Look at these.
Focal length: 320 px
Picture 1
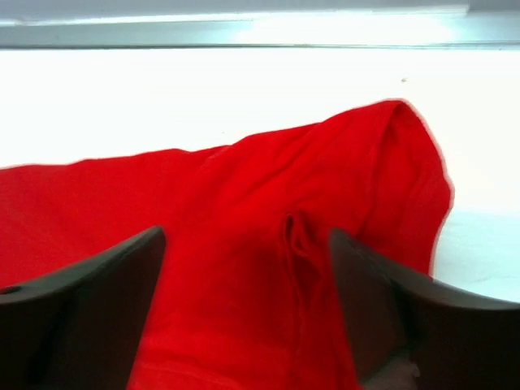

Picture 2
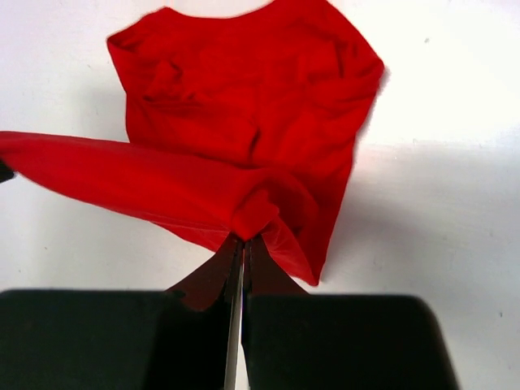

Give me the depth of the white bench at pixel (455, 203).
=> 24 centimetres.
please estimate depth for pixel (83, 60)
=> 40 centimetres.
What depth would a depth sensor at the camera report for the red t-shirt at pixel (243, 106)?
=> 30 centimetres.
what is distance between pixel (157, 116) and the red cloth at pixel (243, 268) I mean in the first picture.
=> 14 centimetres.
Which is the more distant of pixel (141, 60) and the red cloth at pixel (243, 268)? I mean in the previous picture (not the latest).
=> Pixel (141, 60).
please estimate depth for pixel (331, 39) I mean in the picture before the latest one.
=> 23 centimetres.
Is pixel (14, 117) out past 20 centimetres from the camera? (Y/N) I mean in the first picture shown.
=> Y.
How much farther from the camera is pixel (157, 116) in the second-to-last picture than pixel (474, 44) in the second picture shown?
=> 4 centimetres.
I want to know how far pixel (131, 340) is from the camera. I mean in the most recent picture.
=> 3 centimetres.
